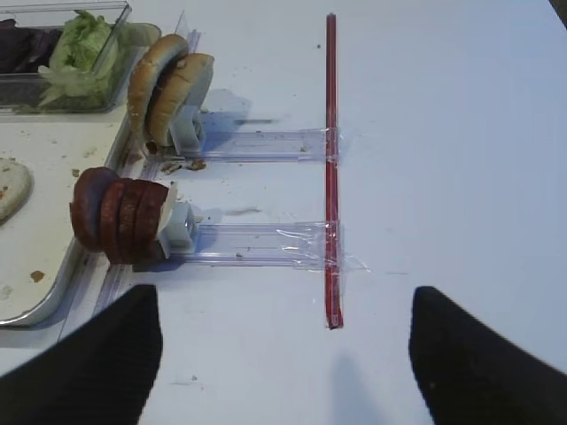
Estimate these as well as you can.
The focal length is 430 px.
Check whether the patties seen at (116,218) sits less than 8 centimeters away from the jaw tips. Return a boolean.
false
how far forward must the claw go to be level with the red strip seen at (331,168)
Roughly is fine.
about 24 centimeters
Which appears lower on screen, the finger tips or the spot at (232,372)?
the spot at (232,372)
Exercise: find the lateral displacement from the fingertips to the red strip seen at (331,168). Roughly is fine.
right by 4 centimeters
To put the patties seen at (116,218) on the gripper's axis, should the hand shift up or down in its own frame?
down
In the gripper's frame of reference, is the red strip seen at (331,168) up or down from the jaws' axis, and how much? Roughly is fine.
down by 3 centimeters
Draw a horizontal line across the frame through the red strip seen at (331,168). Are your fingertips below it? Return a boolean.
true
